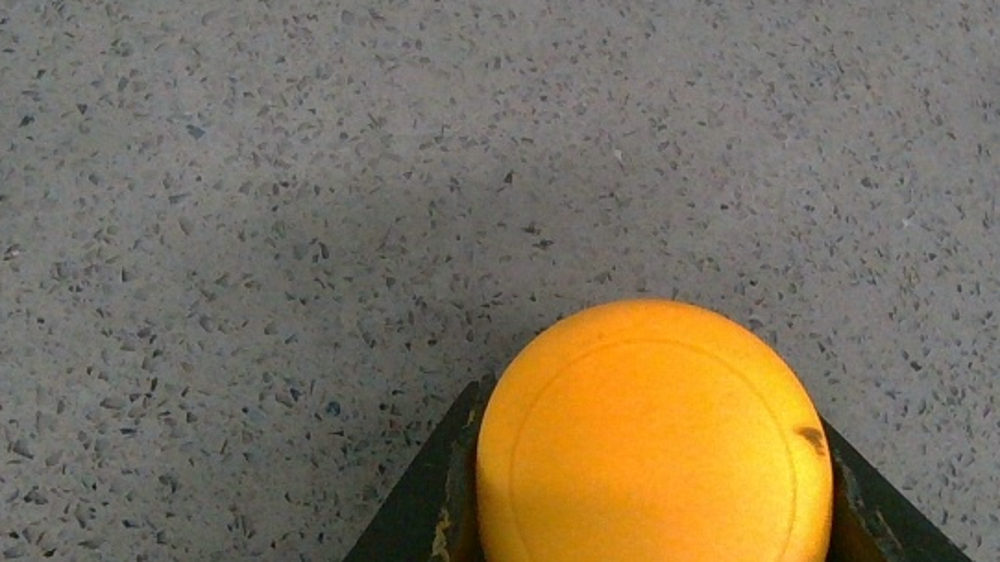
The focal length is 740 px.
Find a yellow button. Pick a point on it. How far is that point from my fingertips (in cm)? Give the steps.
Where the fingertips would meet: at (623, 376), depth ≈ 10.2 cm
Yellow button: at (657, 470), depth ≈ 7.5 cm
Ahead = object depth - fingertip depth = 7.5 - 10.2 = -2.7 cm
Right of the fingertips ≈ 0.1 cm
Down from the fingertips ≈ 0.5 cm
Total distance = √(ahead² + right² + down²) = √((-2.7)² + 0.1² + 0.5²) = 2.7 cm
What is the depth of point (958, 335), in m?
0.185
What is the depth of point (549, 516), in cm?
7.5
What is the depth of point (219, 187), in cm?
15.8
